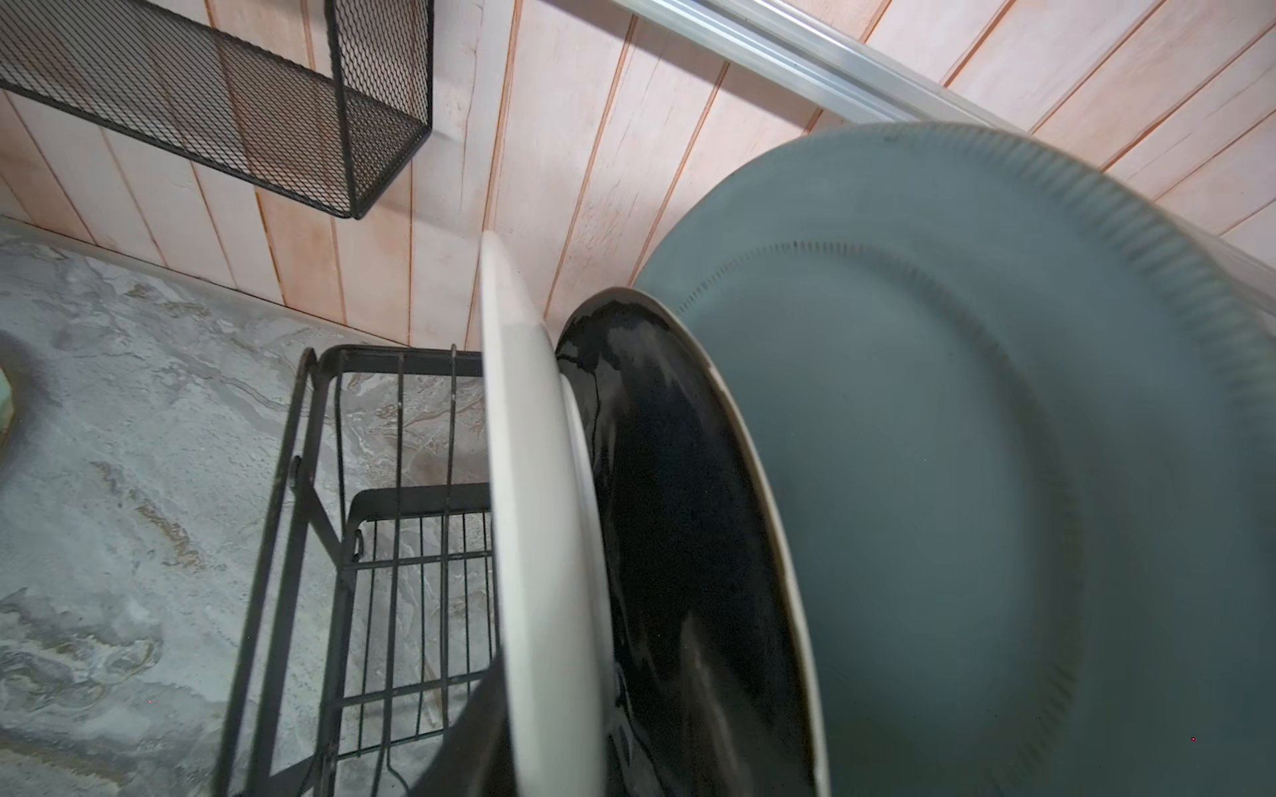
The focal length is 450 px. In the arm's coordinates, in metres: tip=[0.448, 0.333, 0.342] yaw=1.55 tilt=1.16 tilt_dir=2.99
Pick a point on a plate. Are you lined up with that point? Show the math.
Plate: at (994, 360)
Going straight down, the gripper lands at: (478, 737)
Offset right in the picture ≈ 0.069 m
Offset up in the picture ≈ 0.042 m
Picture right, in the arm's axes = (cos(yaw), sin(yaw)) = (cos(1.55), sin(1.55)) = (0.021, 1.000)
Picture up, in the arm's axes = (-sin(yaw), cos(yaw)) = (-1.000, 0.021)
Move = offset right × picture right + offset up × picture up = 0.069 × (0.021, 1.000) + 0.042 × (-1.000, 0.021) = (-0.041, 0.070) m
New position = tip + move = (0.448, 0.333) + (-0.041, 0.070) = (0.407, 0.403) m
Distance to move = √((-0.041)² + 0.070²) = 0.081 m
Lined up (within 0.02 m)? 0.081 ≥ 0.02, so no
